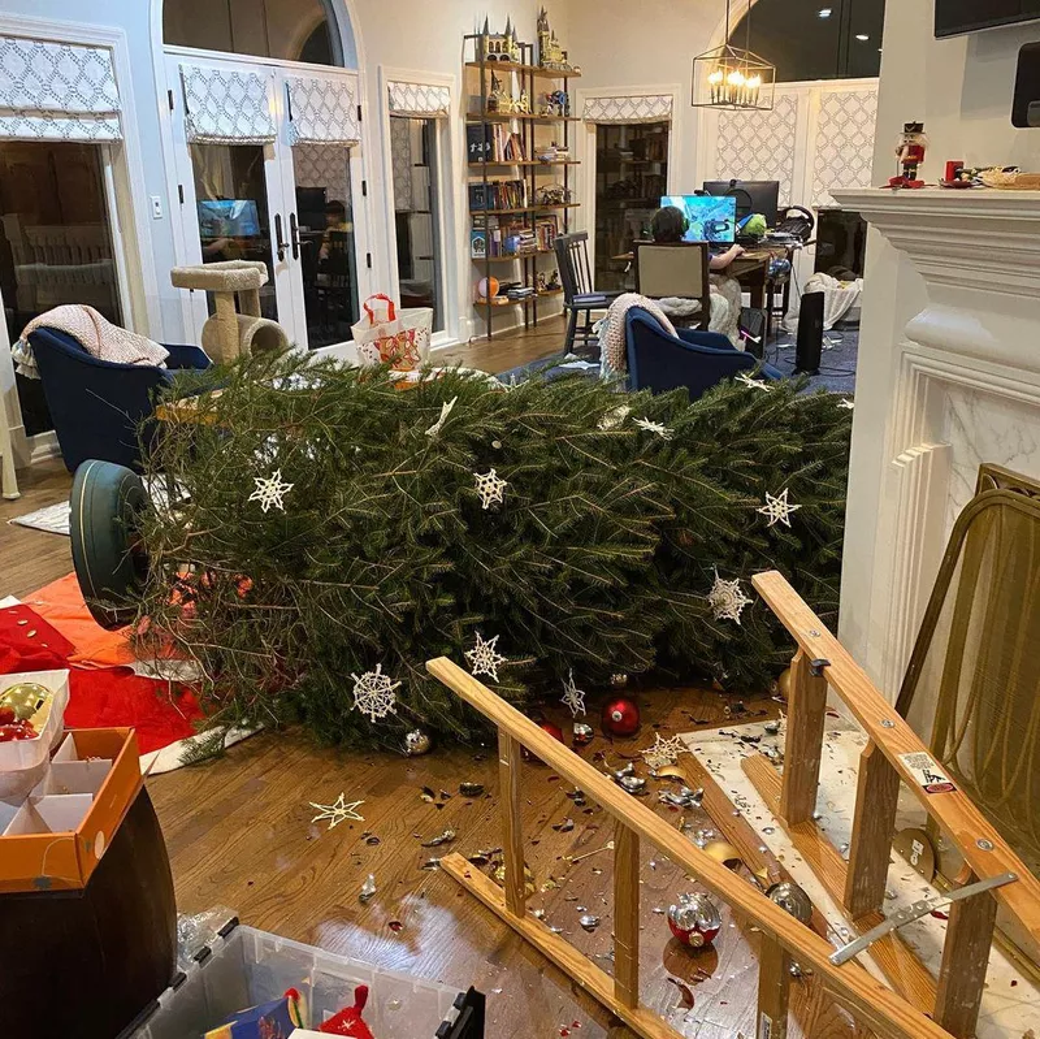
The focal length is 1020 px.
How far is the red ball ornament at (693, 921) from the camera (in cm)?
194.7
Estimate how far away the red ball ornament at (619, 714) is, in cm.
268.2
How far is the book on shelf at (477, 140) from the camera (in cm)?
904.7
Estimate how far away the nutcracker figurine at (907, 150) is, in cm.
208.5
